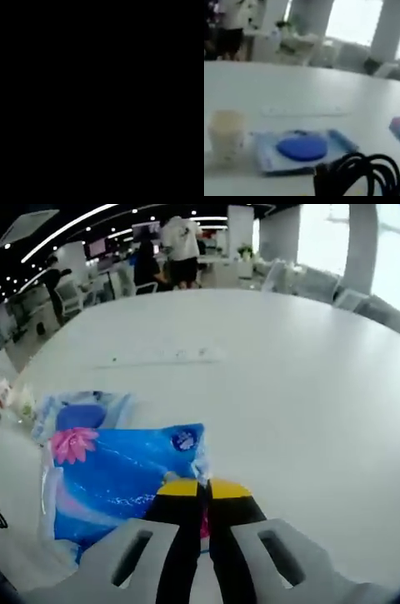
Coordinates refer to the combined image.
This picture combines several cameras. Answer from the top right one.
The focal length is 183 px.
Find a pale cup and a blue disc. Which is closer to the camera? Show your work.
Pale cup: at (227, 134), depth ≈ 24.7 cm
Blue disc: at (301, 147), depth ≈ 36.6 cm
Depths: 24.7 < 36.6
Closer: pale cup
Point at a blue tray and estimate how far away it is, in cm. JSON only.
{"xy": [265, 149], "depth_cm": 32.7}
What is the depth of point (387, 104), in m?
0.815
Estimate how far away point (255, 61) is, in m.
2.812
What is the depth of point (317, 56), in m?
3.071
